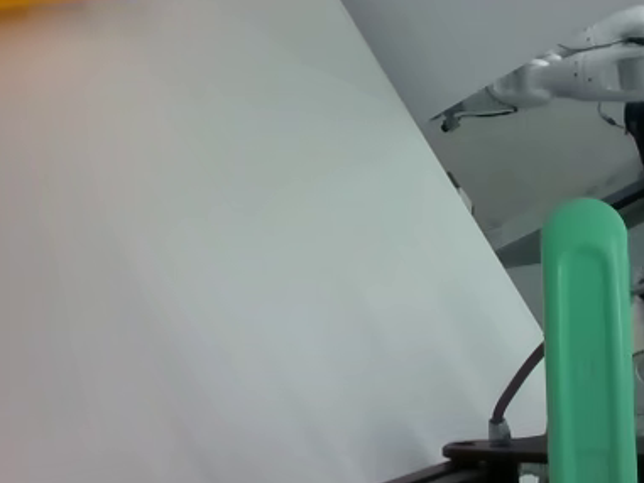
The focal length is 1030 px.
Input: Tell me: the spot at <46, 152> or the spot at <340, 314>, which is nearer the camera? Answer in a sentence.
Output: The spot at <46, 152> is in front.
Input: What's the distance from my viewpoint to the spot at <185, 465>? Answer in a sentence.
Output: Its depth is about 354mm.
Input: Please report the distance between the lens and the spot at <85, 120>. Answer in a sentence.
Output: The depth is 397mm.
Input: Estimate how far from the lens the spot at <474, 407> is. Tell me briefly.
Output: Maybe 594mm.
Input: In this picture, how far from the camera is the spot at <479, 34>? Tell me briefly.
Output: 770mm or so.
